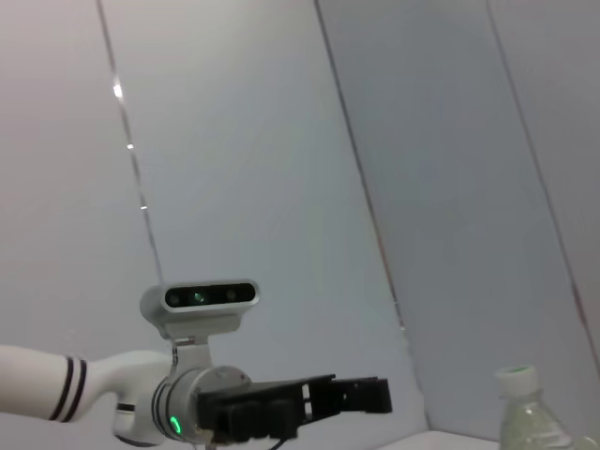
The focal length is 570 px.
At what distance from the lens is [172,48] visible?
97.8 centimetres

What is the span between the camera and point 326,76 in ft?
3.547

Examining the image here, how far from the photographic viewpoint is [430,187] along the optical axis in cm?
89.0

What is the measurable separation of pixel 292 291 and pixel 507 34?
51.9 centimetres

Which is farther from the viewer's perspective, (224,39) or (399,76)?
(224,39)

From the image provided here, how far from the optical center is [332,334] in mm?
988

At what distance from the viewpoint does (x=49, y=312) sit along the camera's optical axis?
0.832 meters

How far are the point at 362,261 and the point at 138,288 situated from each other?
39.4 cm

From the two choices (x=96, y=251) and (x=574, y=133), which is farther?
(x=96, y=251)

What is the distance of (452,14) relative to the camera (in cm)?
77.9

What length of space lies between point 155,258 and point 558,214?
58.6 cm

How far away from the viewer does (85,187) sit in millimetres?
881

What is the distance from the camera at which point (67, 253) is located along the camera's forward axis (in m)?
0.854

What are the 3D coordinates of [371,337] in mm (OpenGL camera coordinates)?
(116, -199, -1012)

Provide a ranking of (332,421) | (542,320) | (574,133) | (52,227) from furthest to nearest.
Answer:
(332,421) → (52,227) → (542,320) → (574,133)

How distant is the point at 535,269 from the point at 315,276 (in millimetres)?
386

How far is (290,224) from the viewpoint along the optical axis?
0.996 metres

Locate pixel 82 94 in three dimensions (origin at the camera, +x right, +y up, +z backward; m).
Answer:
(-0.354, 0.209, -0.906)

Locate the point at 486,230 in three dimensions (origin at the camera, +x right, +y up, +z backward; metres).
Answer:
(0.251, -0.005, -0.795)

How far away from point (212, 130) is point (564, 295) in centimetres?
60.6

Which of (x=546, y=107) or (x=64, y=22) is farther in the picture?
(x=64, y=22)

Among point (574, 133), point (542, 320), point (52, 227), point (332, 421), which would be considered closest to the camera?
point (574, 133)

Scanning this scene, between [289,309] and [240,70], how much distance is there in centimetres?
43.3
